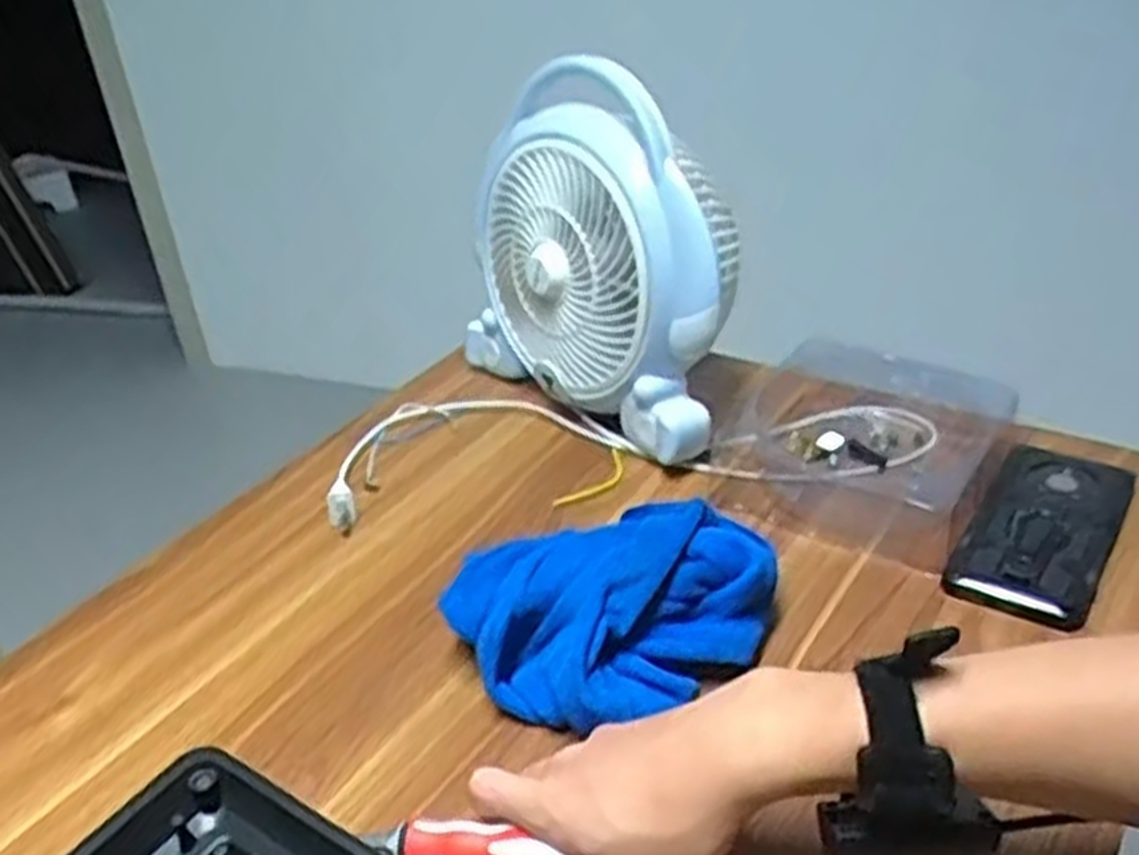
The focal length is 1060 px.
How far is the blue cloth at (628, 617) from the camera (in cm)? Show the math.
Edges: (474, 660), (778, 566)
True size ≈ 18.2 cm
Apparent size = sqrt((778 - 474)^2 + (660 - 566)^2) = 318 px
Distance from the camera = focal length * true size / apparent size = 1060 * 18.2 / 318 = 60.7 cm
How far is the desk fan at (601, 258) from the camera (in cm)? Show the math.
Edges: (630, 70), (630, 439)
True size ≈ 28.4 cm
Apparent size = 439 - 70 = 369 px
Distance from the camera = focal length * true size / apparent size = 1060 * 28.4 / 369 = 81.6 cm
